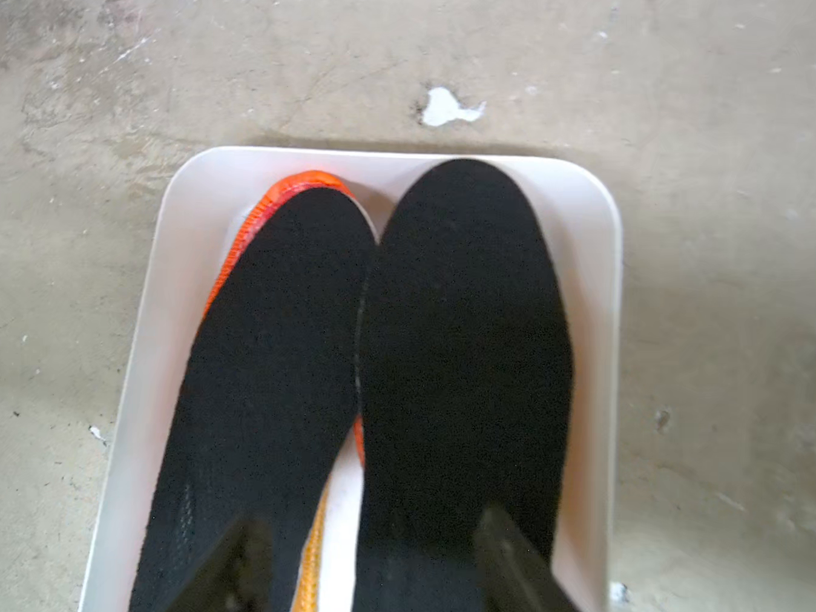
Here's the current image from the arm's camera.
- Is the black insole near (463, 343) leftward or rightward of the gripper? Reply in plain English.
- Right, that's it.
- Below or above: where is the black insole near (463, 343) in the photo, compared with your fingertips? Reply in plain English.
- The black insole near (463, 343) appears above the fingertips in the photo.
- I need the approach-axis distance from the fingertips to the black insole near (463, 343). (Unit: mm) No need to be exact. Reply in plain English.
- Approximately 69 millimeters.
